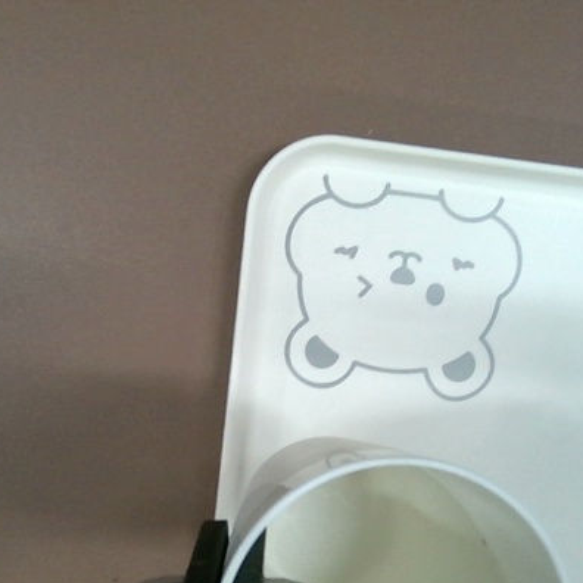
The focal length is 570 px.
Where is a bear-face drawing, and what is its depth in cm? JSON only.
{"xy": [404, 278], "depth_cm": 24.7}
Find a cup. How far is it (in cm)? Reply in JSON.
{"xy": [411, 533], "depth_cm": 19.3}
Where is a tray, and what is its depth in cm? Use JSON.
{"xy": [518, 323], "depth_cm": 25.3}
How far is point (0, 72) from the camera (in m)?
0.232
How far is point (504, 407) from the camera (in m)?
0.258
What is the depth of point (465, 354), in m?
0.254
